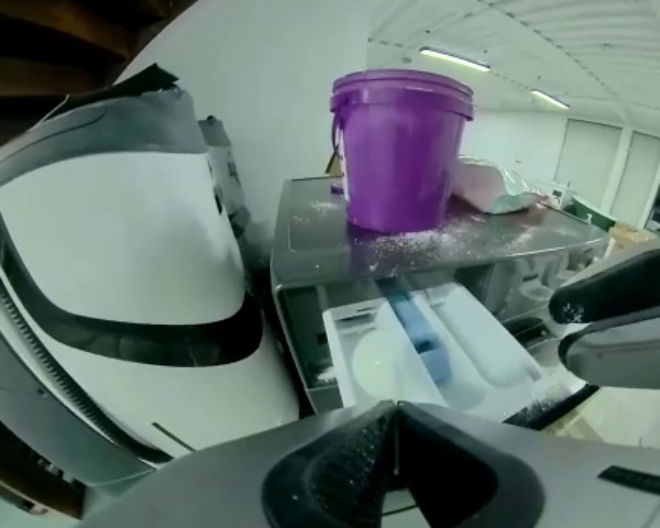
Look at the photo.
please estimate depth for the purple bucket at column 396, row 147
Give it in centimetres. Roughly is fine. 21 cm from the camera.
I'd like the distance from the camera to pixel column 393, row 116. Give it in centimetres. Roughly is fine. 19 cm or so.
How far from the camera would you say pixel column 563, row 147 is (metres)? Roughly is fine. I'd say 3.27 m.
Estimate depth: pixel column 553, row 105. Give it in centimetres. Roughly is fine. Maybe 280 cm.
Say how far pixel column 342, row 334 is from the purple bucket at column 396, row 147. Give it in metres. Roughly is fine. That's roughly 0.19 m.
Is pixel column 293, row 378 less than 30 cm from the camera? no
